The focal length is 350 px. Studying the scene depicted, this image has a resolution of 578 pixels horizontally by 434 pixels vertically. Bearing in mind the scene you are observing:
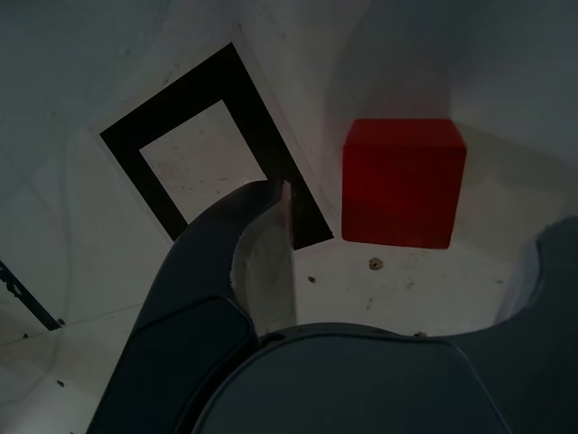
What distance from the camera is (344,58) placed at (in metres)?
0.146

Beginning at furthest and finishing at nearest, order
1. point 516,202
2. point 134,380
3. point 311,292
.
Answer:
point 311,292 → point 516,202 → point 134,380

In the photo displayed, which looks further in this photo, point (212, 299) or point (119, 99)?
point (119, 99)

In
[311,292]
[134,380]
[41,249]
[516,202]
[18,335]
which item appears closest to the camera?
[134,380]

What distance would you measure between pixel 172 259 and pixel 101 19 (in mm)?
148

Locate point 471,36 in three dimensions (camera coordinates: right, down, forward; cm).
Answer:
(6.9, -6.7, 13.0)

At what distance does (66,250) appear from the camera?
25.6cm

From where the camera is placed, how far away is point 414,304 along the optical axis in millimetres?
192

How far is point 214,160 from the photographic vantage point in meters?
0.185

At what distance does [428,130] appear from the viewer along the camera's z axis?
12.6 cm

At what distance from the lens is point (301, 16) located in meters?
0.143

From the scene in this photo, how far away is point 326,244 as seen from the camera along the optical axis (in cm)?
19.0

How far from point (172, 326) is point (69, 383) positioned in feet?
1.235

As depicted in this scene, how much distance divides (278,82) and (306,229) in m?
0.075

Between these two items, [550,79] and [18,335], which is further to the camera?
[18,335]

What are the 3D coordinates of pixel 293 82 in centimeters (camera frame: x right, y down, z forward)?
(0.3, -6.0, 15.6)

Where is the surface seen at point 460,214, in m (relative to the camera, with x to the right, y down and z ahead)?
(0.080, -0.001, 0.162)

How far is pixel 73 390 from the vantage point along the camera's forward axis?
0.357 metres

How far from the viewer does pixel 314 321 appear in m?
0.219

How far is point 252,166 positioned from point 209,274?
11.0 cm

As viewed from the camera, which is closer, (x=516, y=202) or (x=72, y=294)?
(x=516, y=202)

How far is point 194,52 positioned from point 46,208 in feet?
0.529

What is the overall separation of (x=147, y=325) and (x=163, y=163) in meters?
0.142
